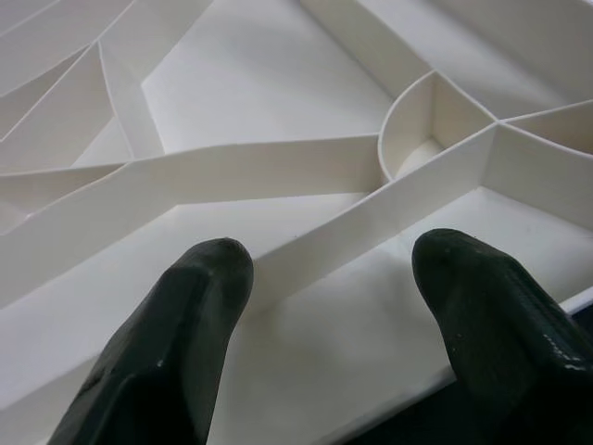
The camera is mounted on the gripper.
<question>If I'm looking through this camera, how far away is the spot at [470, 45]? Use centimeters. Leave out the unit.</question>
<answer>16.0</answer>
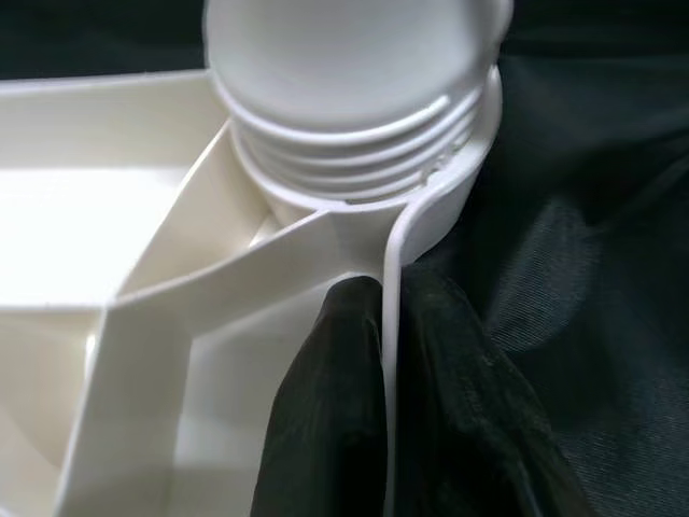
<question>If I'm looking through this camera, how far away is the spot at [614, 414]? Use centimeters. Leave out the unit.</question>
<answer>9.1</answer>
